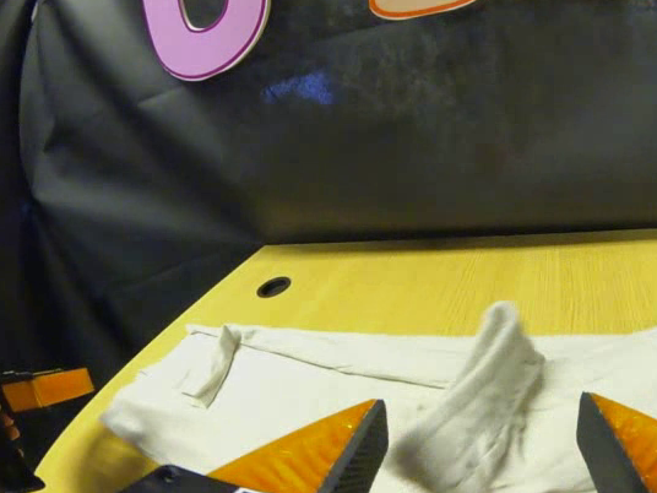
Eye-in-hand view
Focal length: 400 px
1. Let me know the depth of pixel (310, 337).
16.5in
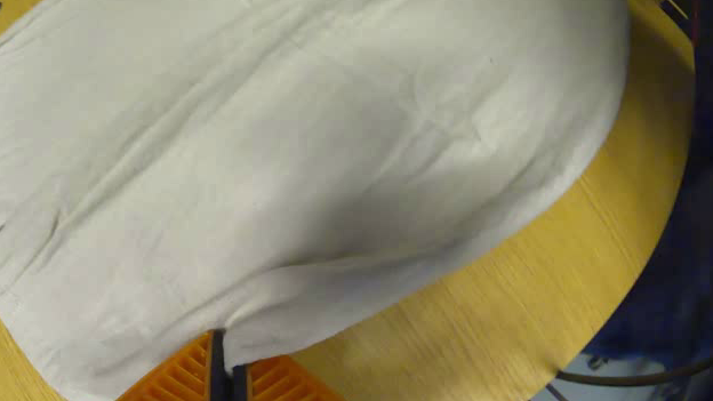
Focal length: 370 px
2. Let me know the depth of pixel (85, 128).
6.7in
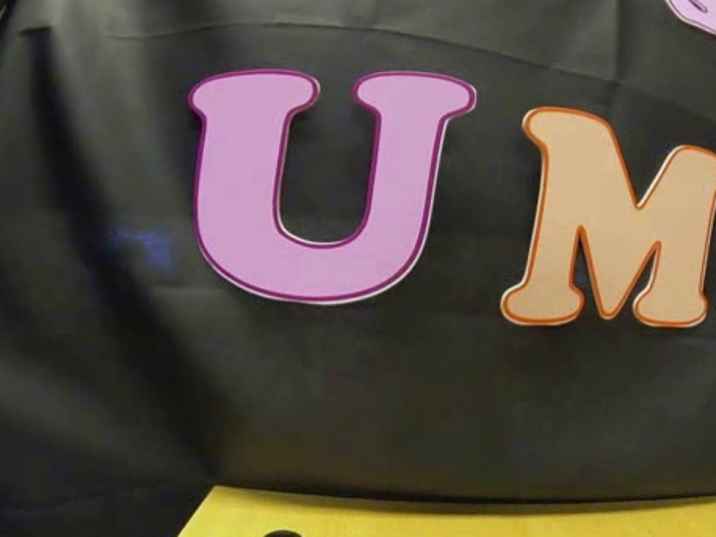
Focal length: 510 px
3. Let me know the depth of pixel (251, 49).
21.1in
